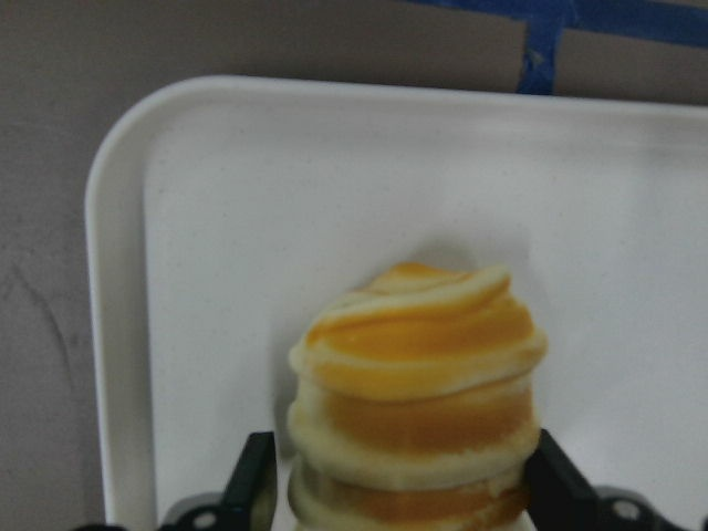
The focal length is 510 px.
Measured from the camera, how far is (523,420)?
123 millimetres

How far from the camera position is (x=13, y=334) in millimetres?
144

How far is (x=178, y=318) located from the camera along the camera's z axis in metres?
0.145

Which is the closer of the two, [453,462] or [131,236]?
[453,462]

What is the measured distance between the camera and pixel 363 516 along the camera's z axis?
0.114 m

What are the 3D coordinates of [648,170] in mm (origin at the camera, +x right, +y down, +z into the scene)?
(83, -27, 146)

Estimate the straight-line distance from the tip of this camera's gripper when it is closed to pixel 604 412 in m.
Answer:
0.068

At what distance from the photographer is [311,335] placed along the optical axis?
0.412ft

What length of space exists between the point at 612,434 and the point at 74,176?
0.582 ft

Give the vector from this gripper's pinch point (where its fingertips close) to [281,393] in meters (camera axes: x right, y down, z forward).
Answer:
(-0.034, -0.020, -0.008)

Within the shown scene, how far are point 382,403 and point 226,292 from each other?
0.056 metres

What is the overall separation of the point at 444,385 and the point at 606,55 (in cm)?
10.0

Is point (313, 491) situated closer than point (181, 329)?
Yes

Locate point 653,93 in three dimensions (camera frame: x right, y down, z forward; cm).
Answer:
(8.3, -4.8, 14.3)

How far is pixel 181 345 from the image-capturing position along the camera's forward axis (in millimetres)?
147

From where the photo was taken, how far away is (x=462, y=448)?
0.114 metres

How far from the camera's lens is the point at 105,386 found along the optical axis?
13.6 cm

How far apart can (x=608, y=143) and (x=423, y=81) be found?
0.055 metres

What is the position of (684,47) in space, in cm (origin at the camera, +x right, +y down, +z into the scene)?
(9.0, -6.0, 14.1)

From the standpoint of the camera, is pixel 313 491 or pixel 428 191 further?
pixel 428 191

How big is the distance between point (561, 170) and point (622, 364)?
0.212ft

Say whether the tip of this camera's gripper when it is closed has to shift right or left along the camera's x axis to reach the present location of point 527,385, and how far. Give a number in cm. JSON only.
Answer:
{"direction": "right", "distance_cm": 3.0}

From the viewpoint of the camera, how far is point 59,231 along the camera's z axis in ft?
0.456

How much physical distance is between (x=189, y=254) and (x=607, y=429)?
140mm
